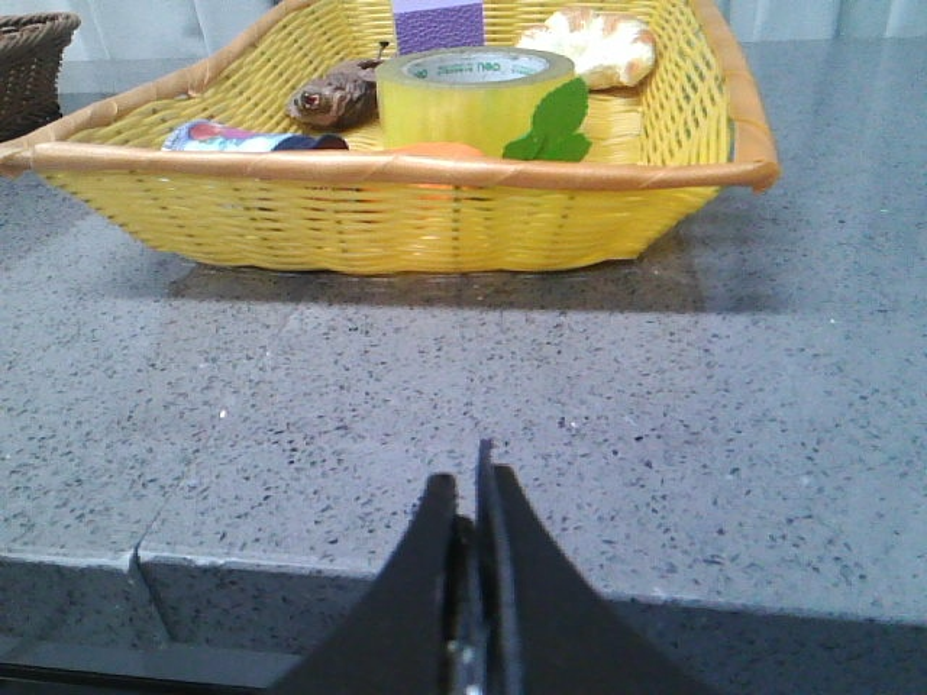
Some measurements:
### A mislabeled point sits on the white pastry although it was supposed to mark the small packet seen at (239,139). Is the mistake an offset to the right or left?
right

### Suppose a cable pulls the small packet seen at (239,139) and the white pastry toward the lens at the same speed. Does the white pastry arrive first?
no

### Suppose the white pastry stays put and the brown toy is blown away from it. Would the brown toy drift to the right in the photo?
no

### Does reaching the small packet seen at (239,139) with the camera take a longer move than reaching the white pastry?
no

### After giving the photo a quarter turn to the right, is the gripper above or below the small packet seen at (239,139)?
below

